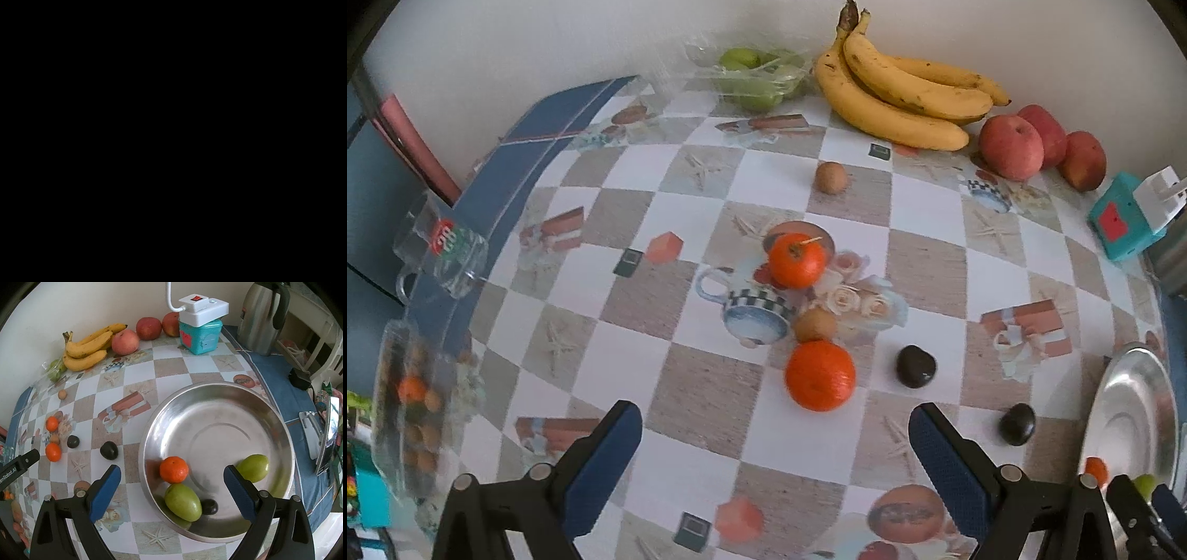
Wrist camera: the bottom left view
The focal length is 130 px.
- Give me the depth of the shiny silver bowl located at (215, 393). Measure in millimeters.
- The shiny silver bowl located at (215, 393) sits about 207 mm away.
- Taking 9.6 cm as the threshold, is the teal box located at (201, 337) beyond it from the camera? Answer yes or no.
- Yes.
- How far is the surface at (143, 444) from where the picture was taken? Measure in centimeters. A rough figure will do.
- Estimated at 17 cm.
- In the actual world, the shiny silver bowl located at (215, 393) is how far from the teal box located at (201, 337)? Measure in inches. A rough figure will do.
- Roughly 5 in.
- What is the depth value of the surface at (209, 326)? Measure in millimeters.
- It's about 209 mm away.
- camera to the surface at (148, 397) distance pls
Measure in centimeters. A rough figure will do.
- That's 23 cm.
